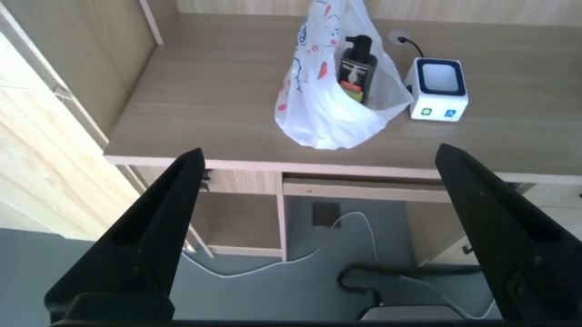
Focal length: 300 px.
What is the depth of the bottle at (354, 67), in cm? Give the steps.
Physical span: about 6.2 cm
Edges: (340, 64), (374, 71)
Span in the image = sqrt((374 - 340)^2 + (71 - 64)^2) = 35 px
Depth = focal length * physical span / span in the image = 300 * 6.2 / 35 = 53.1 cm
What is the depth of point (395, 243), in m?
1.175
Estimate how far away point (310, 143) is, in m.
0.513
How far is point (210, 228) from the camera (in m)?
1.083
